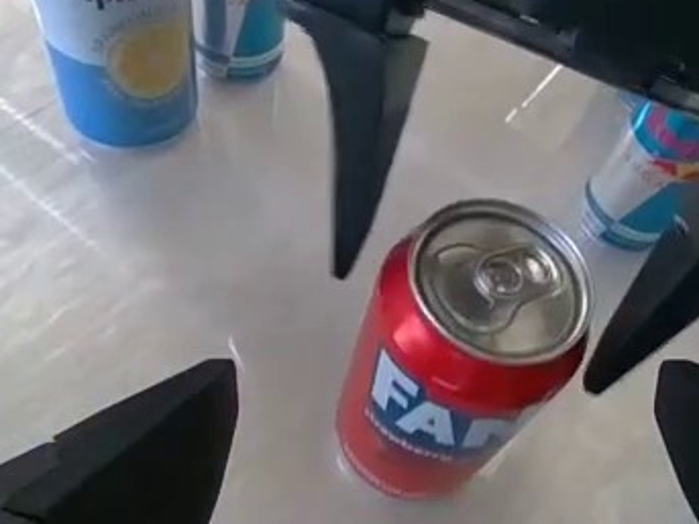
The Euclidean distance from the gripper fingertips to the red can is 2.6 inches.
